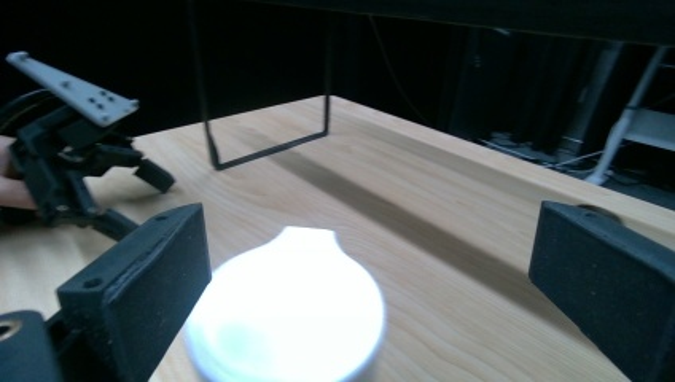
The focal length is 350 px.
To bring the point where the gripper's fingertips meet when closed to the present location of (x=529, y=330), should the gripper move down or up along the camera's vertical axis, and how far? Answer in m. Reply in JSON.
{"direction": "down", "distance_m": 0.075}

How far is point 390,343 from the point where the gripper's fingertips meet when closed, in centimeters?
10.5

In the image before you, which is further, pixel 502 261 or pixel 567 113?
pixel 567 113

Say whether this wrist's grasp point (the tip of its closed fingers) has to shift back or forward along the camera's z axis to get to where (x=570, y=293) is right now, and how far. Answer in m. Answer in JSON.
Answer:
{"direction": "back", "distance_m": 0.027}

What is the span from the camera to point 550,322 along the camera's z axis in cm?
20.6

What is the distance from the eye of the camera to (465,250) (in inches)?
10.15

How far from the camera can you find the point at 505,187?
0.342 metres

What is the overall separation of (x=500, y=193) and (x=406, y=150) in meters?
0.116

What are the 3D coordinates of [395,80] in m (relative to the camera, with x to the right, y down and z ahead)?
(0.268, -0.504, 1.581)

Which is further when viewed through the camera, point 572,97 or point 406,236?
point 572,97

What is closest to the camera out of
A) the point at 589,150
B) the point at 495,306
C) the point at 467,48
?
the point at 495,306

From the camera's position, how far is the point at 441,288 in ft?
0.729

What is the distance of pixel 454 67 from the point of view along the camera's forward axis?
4.780 ft

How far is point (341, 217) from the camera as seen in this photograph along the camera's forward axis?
27.8 centimetres

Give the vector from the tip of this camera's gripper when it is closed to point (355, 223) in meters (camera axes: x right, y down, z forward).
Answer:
(0.006, 0.019, 0.159)

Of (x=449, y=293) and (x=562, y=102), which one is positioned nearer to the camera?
(x=449, y=293)

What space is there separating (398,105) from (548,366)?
155.0 centimetres

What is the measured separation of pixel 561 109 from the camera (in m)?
2.090

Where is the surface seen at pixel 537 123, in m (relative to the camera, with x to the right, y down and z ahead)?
(1.272, -0.427, 2.185)

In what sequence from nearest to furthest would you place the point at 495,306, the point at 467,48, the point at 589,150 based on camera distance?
the point at 495,306, the point at 467,48, the point at 589,150

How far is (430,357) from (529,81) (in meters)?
2.371

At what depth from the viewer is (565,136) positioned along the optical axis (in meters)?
2.138

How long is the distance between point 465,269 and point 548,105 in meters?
2.286

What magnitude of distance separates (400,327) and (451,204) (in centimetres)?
14.8

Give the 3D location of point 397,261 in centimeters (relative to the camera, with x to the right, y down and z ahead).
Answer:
(4.2, 4.9, 23.9)

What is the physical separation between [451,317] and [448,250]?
0.203ft

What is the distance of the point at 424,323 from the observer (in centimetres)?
19.7
